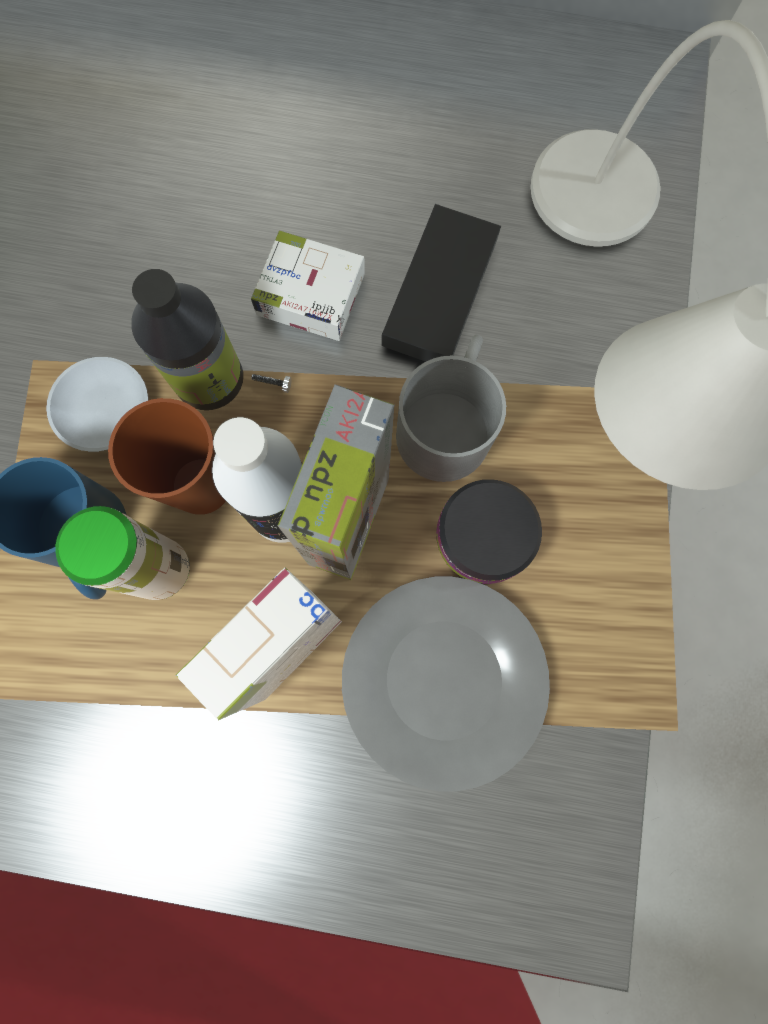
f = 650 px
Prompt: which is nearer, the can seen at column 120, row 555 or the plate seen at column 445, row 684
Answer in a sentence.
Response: Looking at the can seen at column 120, row 555 and the plate seen at column 445, row 684, what sits nearer the lens is the can.

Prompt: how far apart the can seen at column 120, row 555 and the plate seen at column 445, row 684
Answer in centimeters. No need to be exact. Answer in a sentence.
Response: The Euclidean distance from the can seen at column 120, row 555 to the plate seen at column 445, row 684 measures 27 centimeters.

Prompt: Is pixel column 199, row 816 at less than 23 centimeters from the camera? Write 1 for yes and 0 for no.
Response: 0

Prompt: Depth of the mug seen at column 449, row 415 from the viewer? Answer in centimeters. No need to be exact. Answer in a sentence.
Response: Along the camera's viewing axis, the mug seen at column 449, row 415 is 58 centimeters out.

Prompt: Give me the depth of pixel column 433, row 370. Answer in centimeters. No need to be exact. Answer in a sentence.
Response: Looking through the camera, pixel column 433, row 370 is about 53 centimeters away.

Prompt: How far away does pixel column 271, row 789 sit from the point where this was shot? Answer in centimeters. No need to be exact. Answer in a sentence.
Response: In this image, the depth of pixel column 271, row 789 is roughly 52 centimeters.

